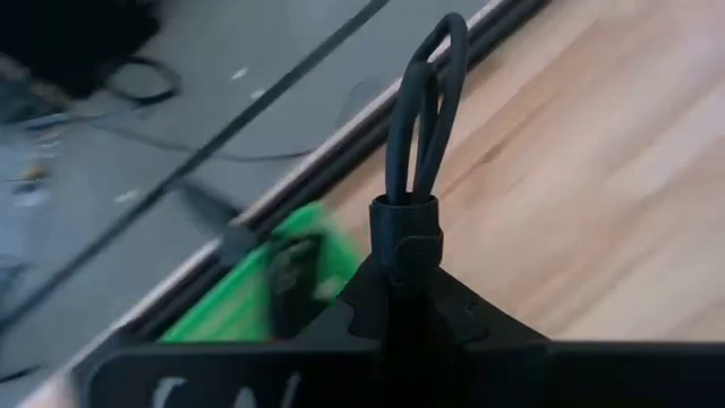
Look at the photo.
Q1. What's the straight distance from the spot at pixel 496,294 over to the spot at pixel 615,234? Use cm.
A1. They're about 8.1 centimeters apart.

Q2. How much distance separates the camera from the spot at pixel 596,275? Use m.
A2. 0.221 meters from the camera.

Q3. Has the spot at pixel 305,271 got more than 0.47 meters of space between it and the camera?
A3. nope

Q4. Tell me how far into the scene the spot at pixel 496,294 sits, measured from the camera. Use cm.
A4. 23.3 centimeters from the camera.

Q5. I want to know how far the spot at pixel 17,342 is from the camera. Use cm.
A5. Its depth is about 146.3 centimeters.

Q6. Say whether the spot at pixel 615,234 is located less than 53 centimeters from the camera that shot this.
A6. yep

